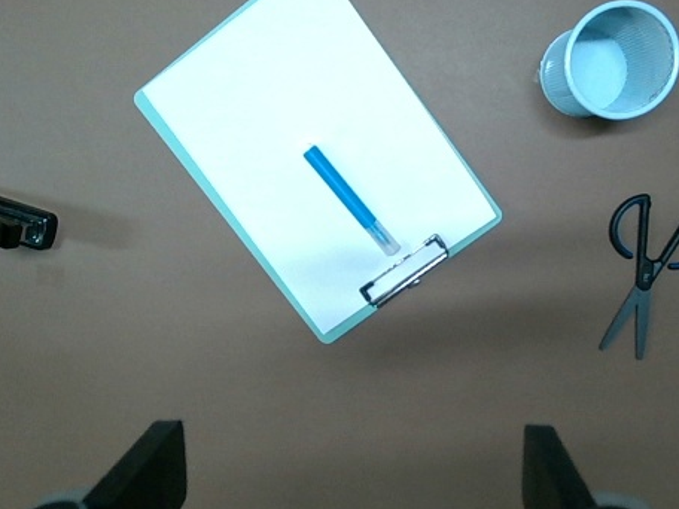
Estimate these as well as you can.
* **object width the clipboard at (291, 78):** 308 mm
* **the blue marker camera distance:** 545 mm
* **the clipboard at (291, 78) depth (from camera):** 546 mm
